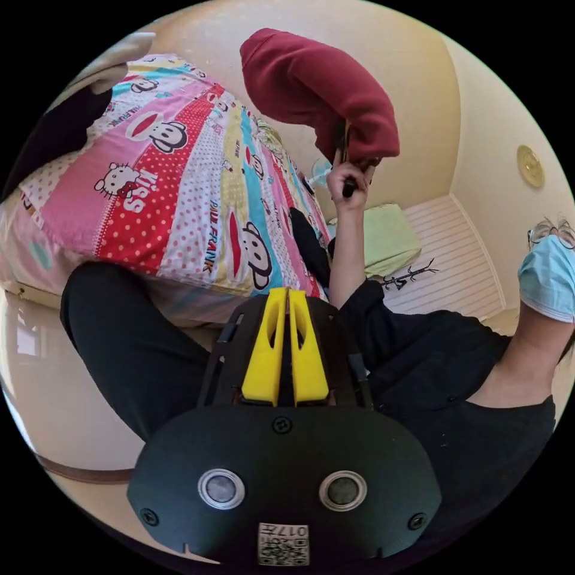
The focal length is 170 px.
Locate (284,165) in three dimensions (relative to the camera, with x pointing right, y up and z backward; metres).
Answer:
(-0.045, 1.099, -1.204)

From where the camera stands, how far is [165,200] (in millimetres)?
221

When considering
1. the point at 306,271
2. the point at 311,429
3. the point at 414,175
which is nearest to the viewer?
the point at 311,429

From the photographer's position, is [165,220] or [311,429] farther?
[165,220]

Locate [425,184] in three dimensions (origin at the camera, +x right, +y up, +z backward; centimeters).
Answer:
(223.8, 178.5, -188.0)

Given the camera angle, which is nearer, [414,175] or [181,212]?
[181,212]

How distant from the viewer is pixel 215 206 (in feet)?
1.108

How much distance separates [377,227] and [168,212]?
278.5 cm

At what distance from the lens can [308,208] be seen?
4.209ft

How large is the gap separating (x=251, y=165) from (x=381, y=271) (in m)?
2.367

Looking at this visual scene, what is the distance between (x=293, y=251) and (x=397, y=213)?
2.622m

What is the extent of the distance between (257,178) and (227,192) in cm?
34.8

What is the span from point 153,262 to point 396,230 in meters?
2.917

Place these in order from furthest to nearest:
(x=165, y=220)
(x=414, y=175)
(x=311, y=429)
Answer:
(x=414, y=175), (x=165, y=220), (x=311, y=429)

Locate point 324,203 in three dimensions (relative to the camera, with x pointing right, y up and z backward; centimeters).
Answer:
(51.5, 133.7, -229.9)

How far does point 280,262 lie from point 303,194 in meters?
1.109

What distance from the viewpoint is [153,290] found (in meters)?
0.277

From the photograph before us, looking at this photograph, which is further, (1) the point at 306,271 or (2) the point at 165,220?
(1) the point at 306,271

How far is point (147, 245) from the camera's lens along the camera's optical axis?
198 mm

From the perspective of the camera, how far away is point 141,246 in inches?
7.49

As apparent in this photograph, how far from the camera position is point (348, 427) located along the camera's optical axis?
0.044 meters

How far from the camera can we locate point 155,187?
205 mm

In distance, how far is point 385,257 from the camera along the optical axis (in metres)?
2.245
